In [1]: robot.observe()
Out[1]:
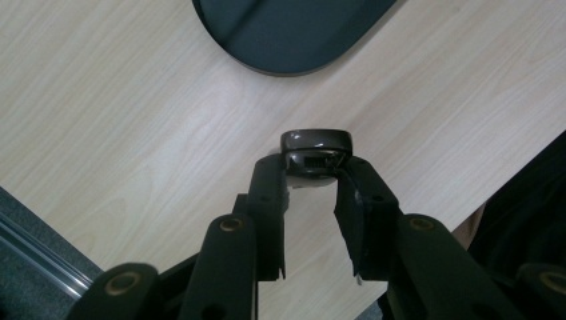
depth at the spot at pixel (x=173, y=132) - 26.5 cm
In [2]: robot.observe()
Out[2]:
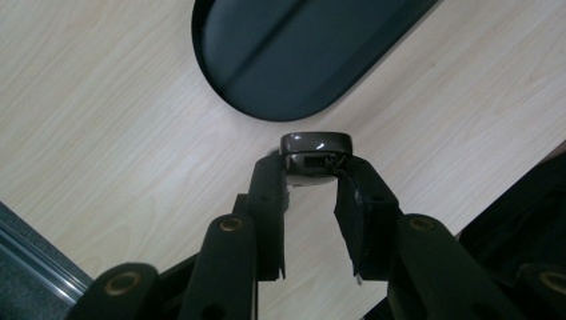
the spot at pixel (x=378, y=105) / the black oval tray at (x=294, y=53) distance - 9.6 cm
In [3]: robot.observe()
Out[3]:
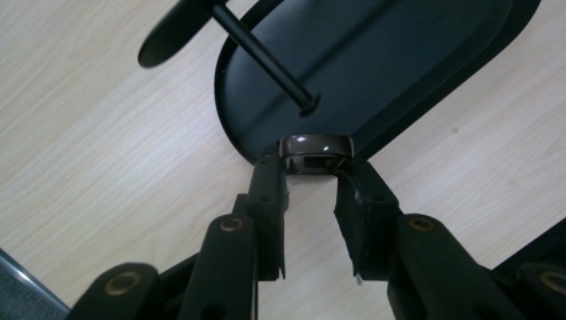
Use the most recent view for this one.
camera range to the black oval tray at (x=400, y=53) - 25.7 cm
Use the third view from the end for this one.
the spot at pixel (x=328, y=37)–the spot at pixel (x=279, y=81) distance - 5.7 cm
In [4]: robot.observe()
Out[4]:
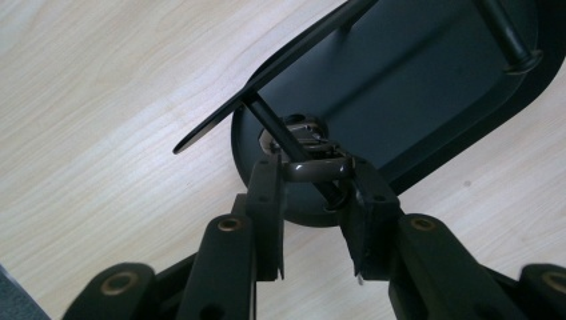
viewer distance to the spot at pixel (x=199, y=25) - 24.6 cm
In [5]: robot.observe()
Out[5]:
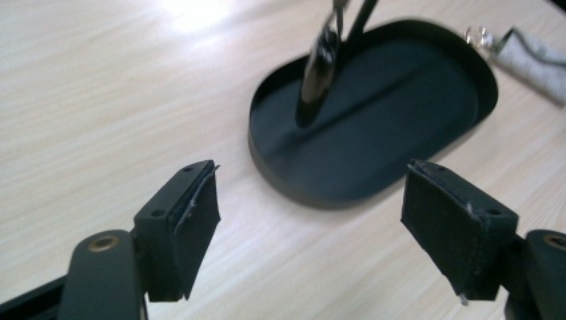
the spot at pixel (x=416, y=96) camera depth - 32.9 cm
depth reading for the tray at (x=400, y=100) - 32.3 cm
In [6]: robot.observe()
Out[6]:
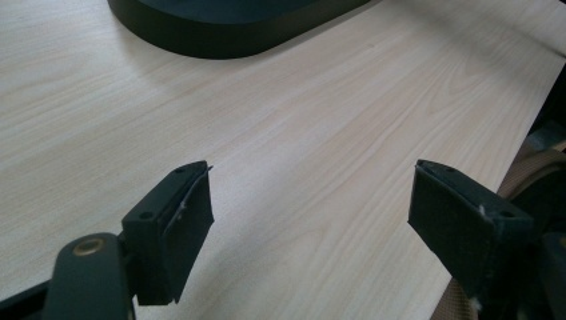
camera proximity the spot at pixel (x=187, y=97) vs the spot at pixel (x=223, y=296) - The spot at pixel (x=223, y=296)
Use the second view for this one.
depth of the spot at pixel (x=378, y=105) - 28.5 cm
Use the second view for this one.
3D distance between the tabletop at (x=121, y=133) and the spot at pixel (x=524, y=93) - 40.1 cm
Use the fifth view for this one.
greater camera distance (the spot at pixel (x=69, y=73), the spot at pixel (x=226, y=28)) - The spot at pixel (x=226, y=28)
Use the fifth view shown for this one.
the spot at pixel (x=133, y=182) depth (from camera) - 24.4 cm
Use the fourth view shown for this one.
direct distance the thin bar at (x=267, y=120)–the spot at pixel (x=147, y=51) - 19.6 cm
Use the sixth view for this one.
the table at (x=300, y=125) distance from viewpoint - 19.6 cm
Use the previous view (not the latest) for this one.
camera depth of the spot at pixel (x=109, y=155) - 25.1 cm
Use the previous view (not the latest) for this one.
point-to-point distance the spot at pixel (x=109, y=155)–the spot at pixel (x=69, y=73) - 10.4 cm
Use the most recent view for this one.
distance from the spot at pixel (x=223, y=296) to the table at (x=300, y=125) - 11.4 cm
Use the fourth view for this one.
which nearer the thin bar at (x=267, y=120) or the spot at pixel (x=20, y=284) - The thin bar at (x=267, y=120)
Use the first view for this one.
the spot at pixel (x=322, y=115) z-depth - 26.3 cm
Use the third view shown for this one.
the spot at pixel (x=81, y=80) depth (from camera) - 24.9 cm
